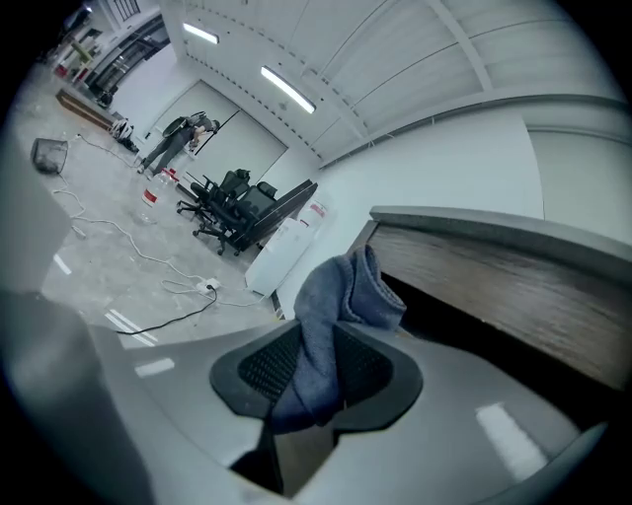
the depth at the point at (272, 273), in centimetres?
142.3 cm
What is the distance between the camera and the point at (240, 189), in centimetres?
227.6 cm
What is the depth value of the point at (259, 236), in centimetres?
228.5 cm
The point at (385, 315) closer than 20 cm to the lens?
yes
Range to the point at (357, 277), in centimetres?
10.5 cm
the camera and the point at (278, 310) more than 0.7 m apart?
yes
